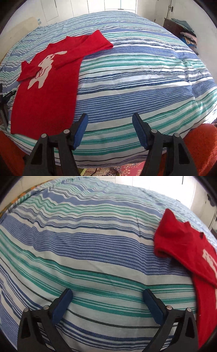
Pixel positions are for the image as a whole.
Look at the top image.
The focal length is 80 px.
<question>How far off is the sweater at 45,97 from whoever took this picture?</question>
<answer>186 millimetres, roughly.</answer>
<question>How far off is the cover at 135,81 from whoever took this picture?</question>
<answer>201 millimetres, roughly.</answer>
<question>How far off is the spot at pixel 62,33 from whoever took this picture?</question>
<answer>465 millimetres, roughly.</answer>
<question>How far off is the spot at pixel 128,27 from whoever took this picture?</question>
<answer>385 millimetres, roughly.</answer>
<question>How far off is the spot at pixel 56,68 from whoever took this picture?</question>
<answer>244 millimetres, roughly.</answer>
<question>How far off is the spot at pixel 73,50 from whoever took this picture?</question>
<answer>286 millimetres, roughly.</answer>
